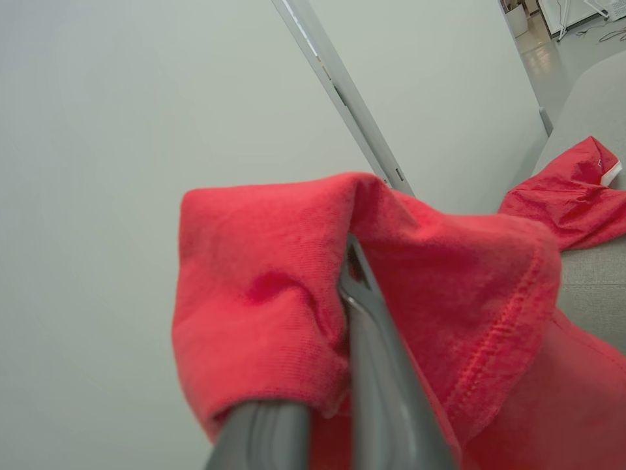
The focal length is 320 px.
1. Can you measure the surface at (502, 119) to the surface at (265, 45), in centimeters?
~91.5 cm
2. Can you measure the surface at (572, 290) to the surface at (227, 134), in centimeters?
~57.6 cm
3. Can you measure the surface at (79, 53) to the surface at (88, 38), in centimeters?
~2.5 cm
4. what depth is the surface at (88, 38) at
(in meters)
~0.417 m
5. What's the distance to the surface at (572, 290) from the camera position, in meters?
~0.429 m
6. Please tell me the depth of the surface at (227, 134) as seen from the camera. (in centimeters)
~53.4 cm
